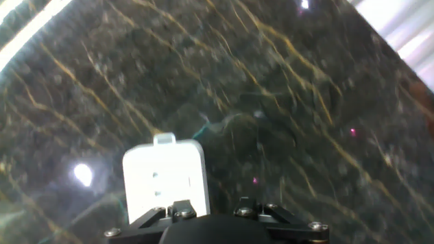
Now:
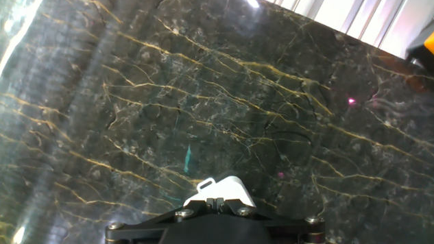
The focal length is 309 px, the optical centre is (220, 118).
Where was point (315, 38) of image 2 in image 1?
[350, 31]
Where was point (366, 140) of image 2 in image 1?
[357, 167]
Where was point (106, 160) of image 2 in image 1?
[73, 68]
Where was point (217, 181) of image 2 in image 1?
[177, 140]
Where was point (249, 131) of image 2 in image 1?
[235, 103]
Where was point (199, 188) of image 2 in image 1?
[157, 141]
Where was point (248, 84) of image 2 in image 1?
[255, 50]
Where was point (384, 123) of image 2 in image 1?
[385, 157]
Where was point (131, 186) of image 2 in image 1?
[87, 107]
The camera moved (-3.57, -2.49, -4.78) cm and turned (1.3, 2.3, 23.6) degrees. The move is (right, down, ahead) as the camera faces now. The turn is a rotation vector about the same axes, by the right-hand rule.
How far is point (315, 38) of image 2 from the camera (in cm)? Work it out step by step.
In image 1: (350, 31)
Lens distortion: small
With the camera's turn undone = (350, 31) rotated by (-1.3, -2.3, -23.6) degrees = (292, -2)
Disparity in y = -2 − 38 = -40 px
Pixels from centre = -2 − 118 = -120 px
Depth = (focal length × move down − pixels from centre × move ahead) ÷ disparity = (309 × (-2.49) − (-120) × (-4.78)) ÷ (-40) = (-769.41 − 573.6) ÷ (-40) = -1343.01 ÷ (-40) = 33.6 cm
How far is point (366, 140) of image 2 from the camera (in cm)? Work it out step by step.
In image 1: (357, 167)
Lens distortion: small
With the camera's turn undone = (357, 167) rotated by (-1.3, -2.3, -23.6) degrees = (352, 117)
Disparity in y = 117 − 140 = -23 px
Pixels from centre = 117 − 118 = -1 px
Depth = (focal length × move down − pixels from centre × move ahead) ÷ disparity = (309 × (-2.49) − (-1) × (-4.78)) ÷ (-23) = (-769.41 − 4.78) ÷ (-23) = -774.19 ÷ (-23) = 33.7 cm
